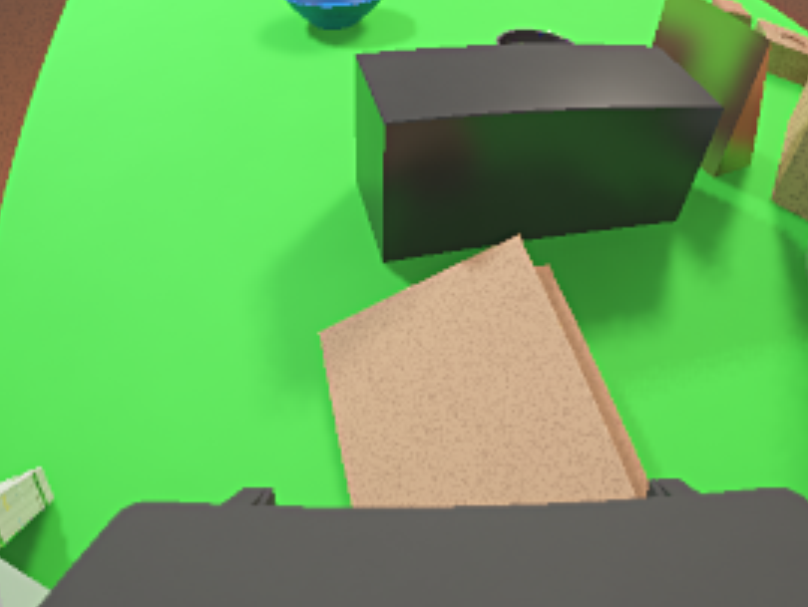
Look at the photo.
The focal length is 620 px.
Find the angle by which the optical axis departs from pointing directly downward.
41°
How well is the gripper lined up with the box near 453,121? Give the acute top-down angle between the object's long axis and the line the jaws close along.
17°
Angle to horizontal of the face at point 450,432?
27°
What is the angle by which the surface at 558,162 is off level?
90°
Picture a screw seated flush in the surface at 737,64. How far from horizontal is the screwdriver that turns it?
0°
